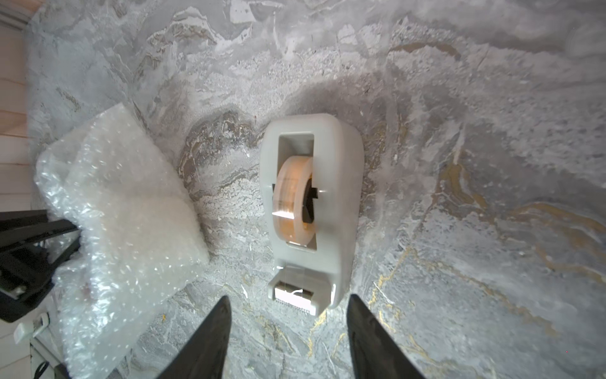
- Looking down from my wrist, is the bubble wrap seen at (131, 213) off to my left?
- Yep
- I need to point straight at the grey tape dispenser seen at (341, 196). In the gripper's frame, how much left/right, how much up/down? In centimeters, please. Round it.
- Right by 3 cm and up by 3 cm
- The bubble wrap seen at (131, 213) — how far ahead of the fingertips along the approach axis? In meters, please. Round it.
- ~0.08 m
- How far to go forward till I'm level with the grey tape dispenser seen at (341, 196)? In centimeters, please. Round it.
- ~4 cm
